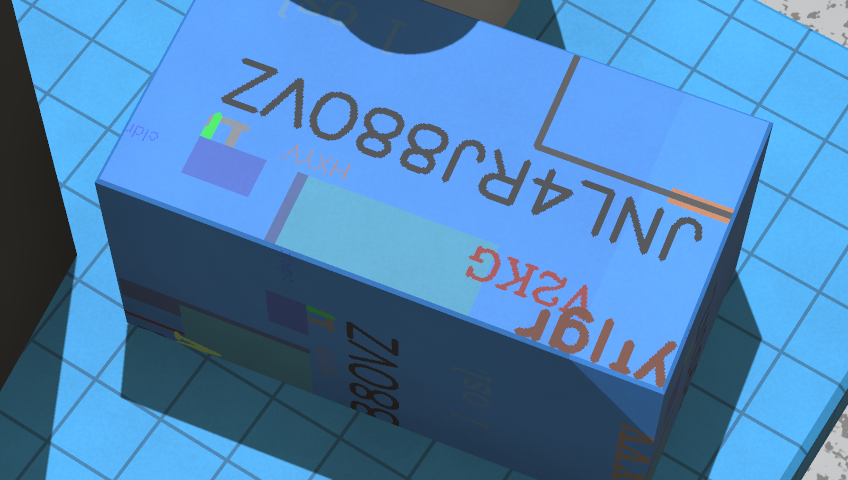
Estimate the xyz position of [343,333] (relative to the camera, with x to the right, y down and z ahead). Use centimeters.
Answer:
(-1.7, 2.0, 53.8)

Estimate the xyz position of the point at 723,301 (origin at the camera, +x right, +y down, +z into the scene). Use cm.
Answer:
(7.1, 1.4, 58.6)

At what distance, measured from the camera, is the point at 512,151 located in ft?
1.723

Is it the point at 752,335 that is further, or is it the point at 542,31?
the point at 542,31

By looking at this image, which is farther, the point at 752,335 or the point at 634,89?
the point at 752,335

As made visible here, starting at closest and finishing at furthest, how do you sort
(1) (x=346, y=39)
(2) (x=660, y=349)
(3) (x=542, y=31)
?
(2) (x=660, y=349) → (1) (x=346, y=39) → (3) (x=542, y=31)

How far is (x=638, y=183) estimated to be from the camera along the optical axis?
0.522 meters

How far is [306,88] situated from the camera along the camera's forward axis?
53.2 centimetres

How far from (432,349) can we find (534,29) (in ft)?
0.407

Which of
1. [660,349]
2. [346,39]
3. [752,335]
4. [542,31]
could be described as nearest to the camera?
[660,349]

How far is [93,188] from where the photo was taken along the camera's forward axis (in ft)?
1.967

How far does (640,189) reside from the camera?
52.1 cm

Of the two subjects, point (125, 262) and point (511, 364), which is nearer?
point (511, 364)

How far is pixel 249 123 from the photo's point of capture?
52.8 cm

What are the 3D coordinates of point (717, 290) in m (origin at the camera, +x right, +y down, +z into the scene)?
(0.065, 0.011, 0.550)

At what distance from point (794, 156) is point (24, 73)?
7.68 inches

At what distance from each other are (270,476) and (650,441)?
0.307 ft

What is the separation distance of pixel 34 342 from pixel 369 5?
116mm

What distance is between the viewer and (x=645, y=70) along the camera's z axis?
0.616 m

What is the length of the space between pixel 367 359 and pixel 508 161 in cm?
5.6

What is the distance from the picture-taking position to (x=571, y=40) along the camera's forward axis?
620mm

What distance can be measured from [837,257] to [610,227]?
9.6cm

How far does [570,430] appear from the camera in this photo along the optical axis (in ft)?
1.751
